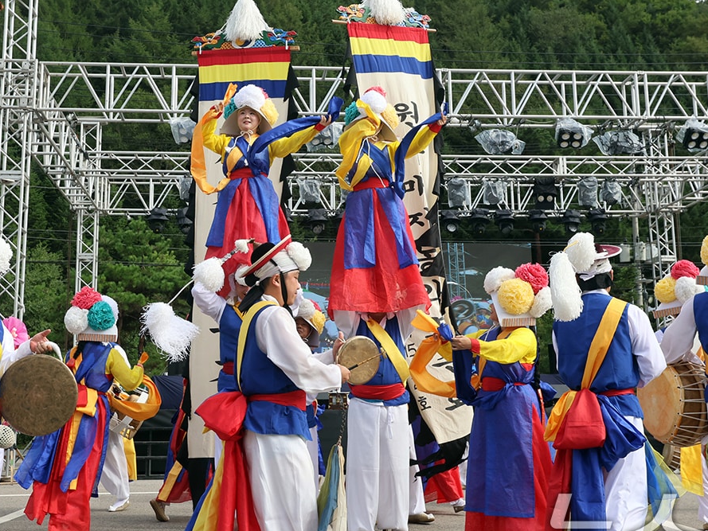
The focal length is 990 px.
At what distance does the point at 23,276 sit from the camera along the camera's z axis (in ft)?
47.4

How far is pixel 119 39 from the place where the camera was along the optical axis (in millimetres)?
37062

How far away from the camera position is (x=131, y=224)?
33.5m

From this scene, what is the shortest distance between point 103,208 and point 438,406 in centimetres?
1407

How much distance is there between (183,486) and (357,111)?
3240 millimetres

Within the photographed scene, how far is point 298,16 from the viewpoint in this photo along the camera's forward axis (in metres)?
38.7

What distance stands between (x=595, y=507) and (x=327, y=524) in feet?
4.67

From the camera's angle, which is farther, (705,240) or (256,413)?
(705,240)

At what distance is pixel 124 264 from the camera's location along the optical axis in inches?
1252

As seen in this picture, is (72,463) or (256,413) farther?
(72,463)

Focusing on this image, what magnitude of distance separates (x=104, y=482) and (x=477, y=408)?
168 inches

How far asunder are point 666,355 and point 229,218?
305 cm

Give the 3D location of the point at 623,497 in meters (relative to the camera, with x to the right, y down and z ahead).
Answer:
(1.30, 1.12, 4.93)

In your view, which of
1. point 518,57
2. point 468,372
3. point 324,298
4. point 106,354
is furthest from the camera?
point 518,57

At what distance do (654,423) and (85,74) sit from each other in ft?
38.8

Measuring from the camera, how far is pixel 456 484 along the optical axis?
8.22 m

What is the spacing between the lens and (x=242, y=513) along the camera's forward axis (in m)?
4.14

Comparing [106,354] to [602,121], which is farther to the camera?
[602,121]

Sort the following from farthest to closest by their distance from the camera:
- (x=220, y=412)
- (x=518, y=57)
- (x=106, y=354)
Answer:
(x=518, y=57) → (x=106, y=354) → (x=220, y=412)

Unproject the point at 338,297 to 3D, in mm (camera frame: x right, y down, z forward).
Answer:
(-104, 216, 6784)

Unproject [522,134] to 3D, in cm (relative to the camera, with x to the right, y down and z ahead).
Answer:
(581, -456, 3470)

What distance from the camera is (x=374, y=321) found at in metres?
6.80

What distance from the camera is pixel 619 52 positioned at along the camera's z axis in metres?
39.8
